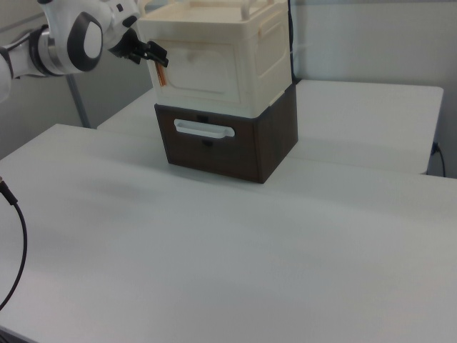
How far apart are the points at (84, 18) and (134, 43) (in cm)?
17.4
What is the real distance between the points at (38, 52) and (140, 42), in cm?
24.8
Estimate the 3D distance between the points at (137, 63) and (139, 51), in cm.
11.7
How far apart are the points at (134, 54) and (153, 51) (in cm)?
5.3
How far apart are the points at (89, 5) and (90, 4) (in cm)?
0.3
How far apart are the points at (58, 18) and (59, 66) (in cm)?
9.2
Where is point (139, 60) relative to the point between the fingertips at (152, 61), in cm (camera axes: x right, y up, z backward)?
-3.8, 0.8, -1.7
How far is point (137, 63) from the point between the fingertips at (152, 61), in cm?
4.4
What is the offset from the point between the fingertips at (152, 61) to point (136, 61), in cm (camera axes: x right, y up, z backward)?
-4.5, 0.3, -0.5
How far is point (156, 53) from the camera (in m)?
1.05
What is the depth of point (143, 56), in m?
1.06
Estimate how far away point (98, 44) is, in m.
0.89
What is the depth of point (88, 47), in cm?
86.2
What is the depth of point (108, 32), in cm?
93.8
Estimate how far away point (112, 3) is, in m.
0.96
